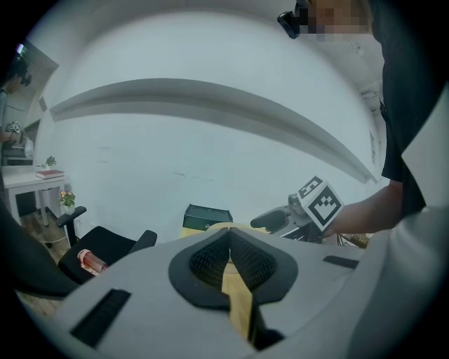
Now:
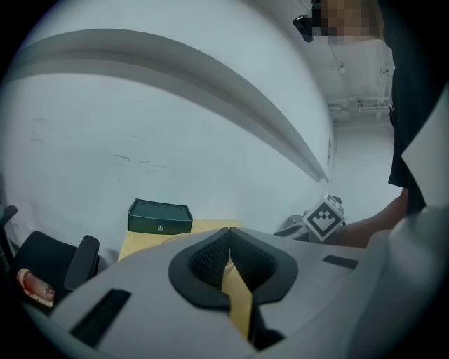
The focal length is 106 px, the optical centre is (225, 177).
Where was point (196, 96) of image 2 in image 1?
[229, 121]
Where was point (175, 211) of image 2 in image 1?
[219, 214]
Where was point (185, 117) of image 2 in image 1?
[223, 140]
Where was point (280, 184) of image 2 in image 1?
hidden
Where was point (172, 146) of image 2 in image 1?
[215, 164]
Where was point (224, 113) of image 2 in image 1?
[255, 130]
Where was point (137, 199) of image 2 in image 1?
[190, 204]
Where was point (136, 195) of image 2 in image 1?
[189, 202]
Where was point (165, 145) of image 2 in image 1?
[210, 163]
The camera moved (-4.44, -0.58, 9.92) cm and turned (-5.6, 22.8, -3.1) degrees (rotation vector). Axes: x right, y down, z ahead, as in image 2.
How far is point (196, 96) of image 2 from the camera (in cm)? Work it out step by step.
Same point in image 1: (229, 121)
Lens distortion: too large to triangulate
Depth by eye ≈ 46.2 cm
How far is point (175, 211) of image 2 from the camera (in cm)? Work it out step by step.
Same point in image 1: (219, 214)
Lens distortion: too large to triangulate
Depth by eye ≈ 43.0 cm
